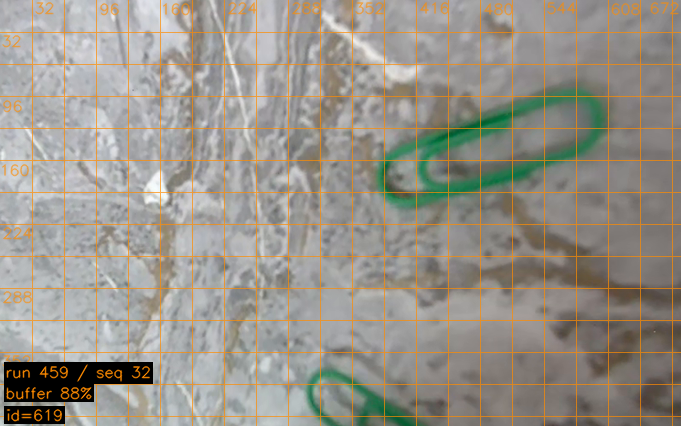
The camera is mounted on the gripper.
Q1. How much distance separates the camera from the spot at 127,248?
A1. Close to 4.2 in.

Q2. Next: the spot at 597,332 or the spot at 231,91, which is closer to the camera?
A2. The spot at 597,332 is nearer.

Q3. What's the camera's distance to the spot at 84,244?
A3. Roughly 4.5 in from the viewpoint.

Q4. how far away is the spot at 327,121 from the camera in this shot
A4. Depth: 3.5 in.

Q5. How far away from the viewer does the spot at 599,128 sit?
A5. 2.9 in, roughly.

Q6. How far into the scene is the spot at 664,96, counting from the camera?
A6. Looks like 2.8 in.

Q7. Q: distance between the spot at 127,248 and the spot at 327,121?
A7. roughly 1.9 in

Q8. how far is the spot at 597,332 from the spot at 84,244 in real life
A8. Around 3.7 in, point to point.

